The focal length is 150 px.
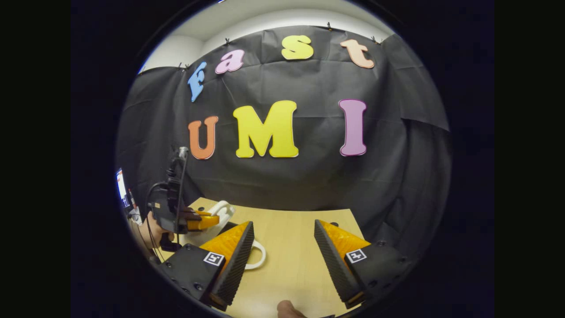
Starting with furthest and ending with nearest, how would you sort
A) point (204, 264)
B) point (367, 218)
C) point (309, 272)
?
point (367, 218) → point (309, 272) → point (204, 264)

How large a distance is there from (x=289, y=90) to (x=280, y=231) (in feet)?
2.676

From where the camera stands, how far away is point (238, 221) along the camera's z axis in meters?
0.784

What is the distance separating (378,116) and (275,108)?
559 millimetres

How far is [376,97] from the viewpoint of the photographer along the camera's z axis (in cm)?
55.5

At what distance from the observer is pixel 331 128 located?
65.9 cm

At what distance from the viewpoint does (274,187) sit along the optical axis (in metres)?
0.829

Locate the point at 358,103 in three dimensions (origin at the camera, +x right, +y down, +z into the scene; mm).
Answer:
(396, -400, 585)

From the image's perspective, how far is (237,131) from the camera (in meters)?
0.777

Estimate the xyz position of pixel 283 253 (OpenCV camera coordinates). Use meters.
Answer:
(0.014, 0.387, 0.525)

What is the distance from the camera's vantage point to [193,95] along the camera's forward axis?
777 millimetres

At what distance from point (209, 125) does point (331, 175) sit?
812mm

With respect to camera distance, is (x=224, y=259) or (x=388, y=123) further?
(x=388, y=123)

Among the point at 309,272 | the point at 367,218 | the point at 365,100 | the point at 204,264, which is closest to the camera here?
the point at 204,264

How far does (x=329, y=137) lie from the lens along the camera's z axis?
26.55 inches

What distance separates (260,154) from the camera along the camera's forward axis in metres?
0.782

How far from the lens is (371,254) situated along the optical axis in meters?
0.067

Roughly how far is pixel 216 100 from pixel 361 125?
853 millimetres

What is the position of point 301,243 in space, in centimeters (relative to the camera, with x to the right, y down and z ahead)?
(9.6, 36.3, 57.7)

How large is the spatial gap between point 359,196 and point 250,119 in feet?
2.589

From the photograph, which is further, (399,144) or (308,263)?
(399,144)

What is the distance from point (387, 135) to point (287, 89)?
23.81 inches

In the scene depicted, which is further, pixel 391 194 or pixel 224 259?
pixel 391 194
